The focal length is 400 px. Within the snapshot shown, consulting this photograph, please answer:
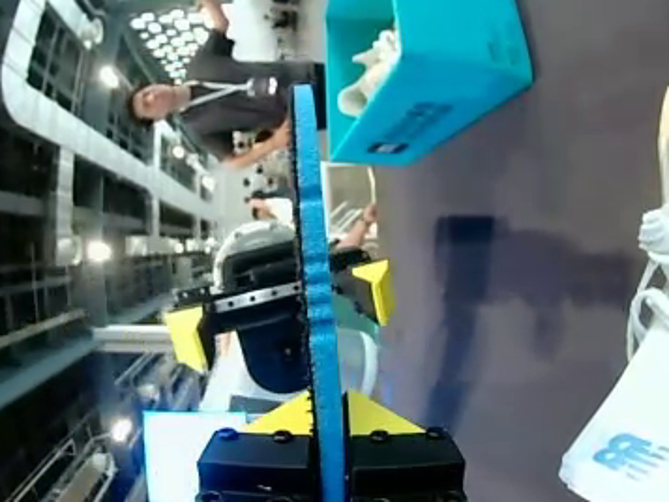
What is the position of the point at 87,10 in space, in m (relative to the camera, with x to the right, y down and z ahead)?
(-3.955, -3.837, 4.502)

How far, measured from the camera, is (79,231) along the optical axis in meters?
5.25

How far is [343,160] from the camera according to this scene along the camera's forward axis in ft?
2.03

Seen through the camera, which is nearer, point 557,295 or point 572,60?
point 572,60

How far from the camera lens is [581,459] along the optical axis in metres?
0.10

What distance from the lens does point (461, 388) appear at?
493mm

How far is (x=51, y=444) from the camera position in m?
4.01

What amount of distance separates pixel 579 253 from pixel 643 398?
0.700 ft

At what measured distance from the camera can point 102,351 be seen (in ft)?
17.92

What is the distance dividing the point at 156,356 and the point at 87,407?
71.47 inches

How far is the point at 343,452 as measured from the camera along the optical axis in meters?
0.08

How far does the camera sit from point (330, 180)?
2.26 m

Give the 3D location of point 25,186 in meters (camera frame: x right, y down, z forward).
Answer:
(-3.989, -0.823, 3.891)

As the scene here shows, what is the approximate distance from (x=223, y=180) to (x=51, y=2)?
4804mm

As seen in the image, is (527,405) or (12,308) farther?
(12,308)

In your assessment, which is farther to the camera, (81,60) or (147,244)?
(147,244)

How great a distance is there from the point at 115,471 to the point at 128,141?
5817mm
